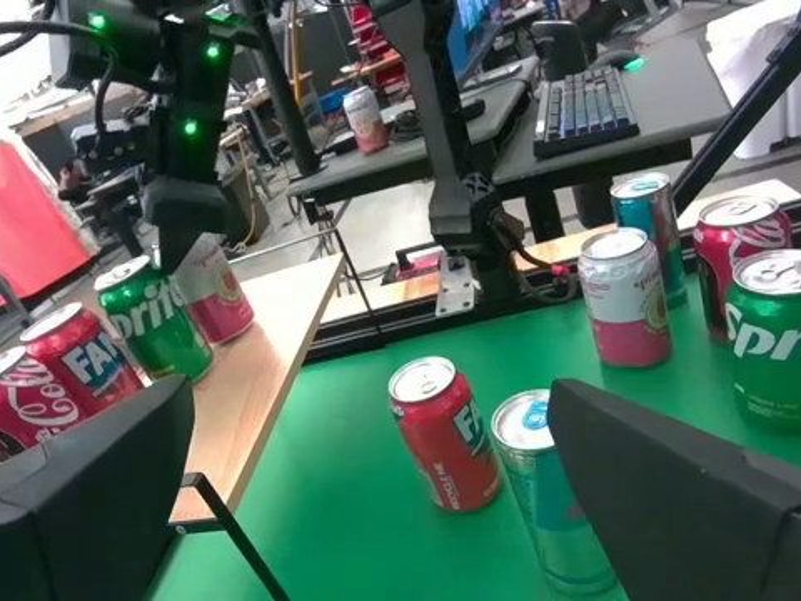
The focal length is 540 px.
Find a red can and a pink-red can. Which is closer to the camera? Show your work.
Red can: at (436, 409), depth ≈ 40.6 cm
Pink-red can: at (616, 261), depth ≈ 46.8 cm
Depths: 40.6 < 46.8
Closer: red can
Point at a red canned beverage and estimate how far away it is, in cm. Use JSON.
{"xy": [69, 341], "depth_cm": 42.6}
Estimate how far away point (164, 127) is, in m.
0.419
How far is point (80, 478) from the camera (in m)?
0.067
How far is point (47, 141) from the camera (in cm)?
502.4
